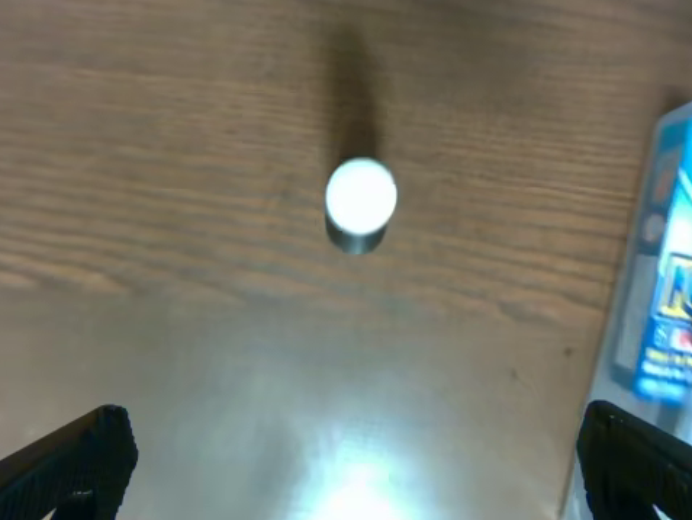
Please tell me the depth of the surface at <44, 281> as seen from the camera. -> 0.309 m
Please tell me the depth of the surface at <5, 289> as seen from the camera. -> 0.309 m
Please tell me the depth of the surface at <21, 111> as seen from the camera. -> 0.306 m
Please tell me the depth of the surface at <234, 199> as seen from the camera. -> 0.309 m
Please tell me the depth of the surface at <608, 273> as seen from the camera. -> 0.313 m
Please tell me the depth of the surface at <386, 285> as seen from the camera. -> 0.312 m
